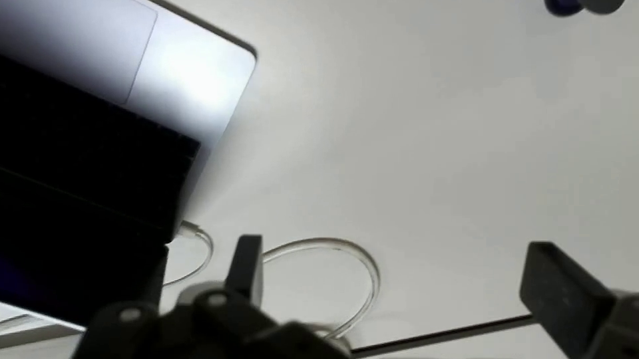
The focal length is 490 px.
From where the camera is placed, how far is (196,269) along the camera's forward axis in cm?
50.8

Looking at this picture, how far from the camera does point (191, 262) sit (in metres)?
0.503

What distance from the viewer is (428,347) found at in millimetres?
592

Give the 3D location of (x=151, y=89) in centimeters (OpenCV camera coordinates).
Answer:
(-14.2, -7.6, 41.3)

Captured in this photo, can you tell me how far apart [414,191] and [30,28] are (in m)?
0.362

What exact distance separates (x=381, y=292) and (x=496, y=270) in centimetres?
12.9

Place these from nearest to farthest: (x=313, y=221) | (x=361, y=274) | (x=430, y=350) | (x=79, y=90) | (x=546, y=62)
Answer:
(x=79, y=90) < (x=546, y=62) < (x=313, y=221) < (x=361, y=274) < (x=430, y=350)

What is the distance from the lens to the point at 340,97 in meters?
0.434

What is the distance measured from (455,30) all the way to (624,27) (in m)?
0.146

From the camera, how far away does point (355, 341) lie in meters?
0.577

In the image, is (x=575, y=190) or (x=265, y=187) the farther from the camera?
(x=575, y=190)

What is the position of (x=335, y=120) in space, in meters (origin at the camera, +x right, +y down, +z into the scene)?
(0.014, -0.053, 0.444)

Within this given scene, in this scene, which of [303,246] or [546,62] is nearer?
[546,62]

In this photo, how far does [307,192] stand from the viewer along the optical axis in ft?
1.562

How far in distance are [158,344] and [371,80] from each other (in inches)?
14.00

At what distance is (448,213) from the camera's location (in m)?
0.502

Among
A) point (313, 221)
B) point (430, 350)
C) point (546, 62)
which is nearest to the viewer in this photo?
point (546, 62)

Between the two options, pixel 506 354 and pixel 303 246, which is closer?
pixel 303 246

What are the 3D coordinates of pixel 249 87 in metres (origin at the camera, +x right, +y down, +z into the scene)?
(-0.061, -0.079, 0.423)

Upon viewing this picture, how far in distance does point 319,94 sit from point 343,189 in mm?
99

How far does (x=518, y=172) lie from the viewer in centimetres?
48.7

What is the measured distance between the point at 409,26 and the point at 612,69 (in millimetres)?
191

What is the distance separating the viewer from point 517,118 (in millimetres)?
459
